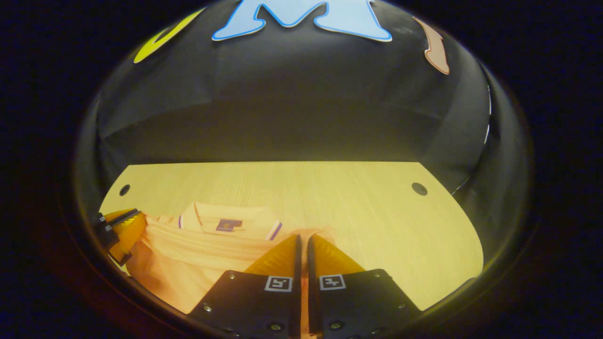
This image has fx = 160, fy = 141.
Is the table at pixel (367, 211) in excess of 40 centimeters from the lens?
No.
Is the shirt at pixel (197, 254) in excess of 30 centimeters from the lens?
No.
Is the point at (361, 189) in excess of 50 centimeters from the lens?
No.
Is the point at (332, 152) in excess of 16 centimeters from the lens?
Yes.
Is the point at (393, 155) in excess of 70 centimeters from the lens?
No.
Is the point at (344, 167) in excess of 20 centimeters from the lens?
Yes.
